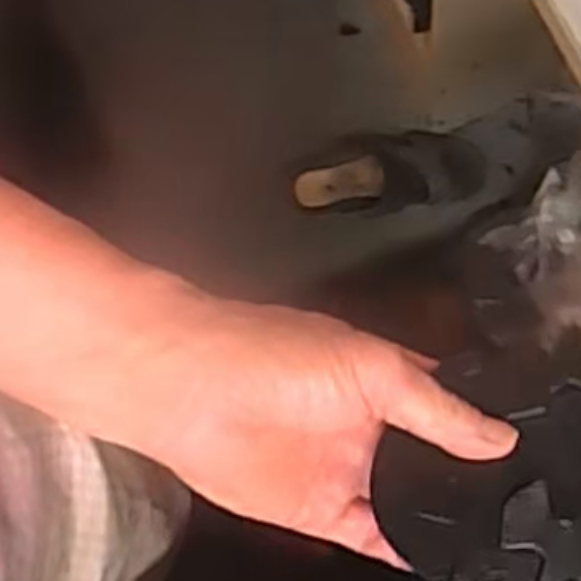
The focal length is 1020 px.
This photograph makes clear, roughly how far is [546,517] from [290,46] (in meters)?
1.15

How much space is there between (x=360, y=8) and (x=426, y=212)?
1.025 ft

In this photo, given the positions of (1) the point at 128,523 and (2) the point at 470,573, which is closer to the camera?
(2) the point at 470,573

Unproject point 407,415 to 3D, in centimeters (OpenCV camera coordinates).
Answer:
(4.2, 4.5, 36.8)

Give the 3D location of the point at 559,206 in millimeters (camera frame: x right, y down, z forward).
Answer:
(292, -91, 1088)

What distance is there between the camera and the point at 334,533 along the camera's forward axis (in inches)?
15.90

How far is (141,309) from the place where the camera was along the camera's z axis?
358 millimetres

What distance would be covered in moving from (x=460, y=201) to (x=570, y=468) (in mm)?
975

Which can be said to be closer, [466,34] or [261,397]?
[261,397]

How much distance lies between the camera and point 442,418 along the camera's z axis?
0.37 metres

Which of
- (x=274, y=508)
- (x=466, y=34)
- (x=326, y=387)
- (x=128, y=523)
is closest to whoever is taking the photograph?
(x=326, y=387)

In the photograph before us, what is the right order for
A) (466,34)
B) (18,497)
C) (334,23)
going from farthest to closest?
(334,23)
(466,34)
(18,497)

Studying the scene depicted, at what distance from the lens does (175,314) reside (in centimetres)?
35.9

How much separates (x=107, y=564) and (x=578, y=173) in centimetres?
70.4

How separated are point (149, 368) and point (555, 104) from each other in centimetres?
96.1

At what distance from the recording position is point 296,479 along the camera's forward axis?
1.278 ft

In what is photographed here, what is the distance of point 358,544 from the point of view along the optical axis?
0.40 m

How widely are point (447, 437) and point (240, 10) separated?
3.823 ft

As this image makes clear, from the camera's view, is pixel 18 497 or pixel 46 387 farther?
pixel 18 497

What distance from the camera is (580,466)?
37.1 centimetres

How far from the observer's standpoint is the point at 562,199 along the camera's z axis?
3.568 ft

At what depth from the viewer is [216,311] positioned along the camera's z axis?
1.194ft

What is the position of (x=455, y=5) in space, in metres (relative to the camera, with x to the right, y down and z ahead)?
(0.185, -0.320, 1.133)
